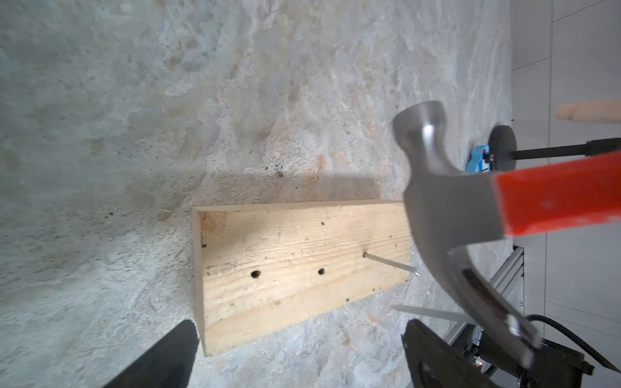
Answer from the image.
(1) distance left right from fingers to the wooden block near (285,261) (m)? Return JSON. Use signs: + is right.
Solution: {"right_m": -0.010}
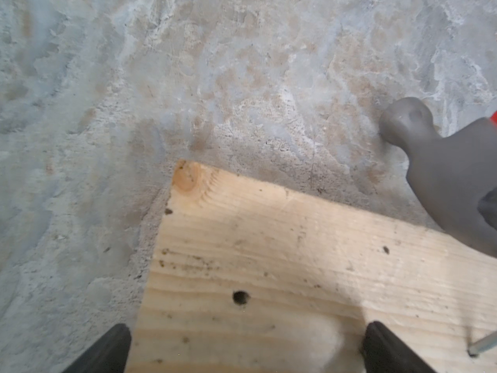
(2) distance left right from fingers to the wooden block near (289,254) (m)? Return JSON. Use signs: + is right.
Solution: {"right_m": 0.014}
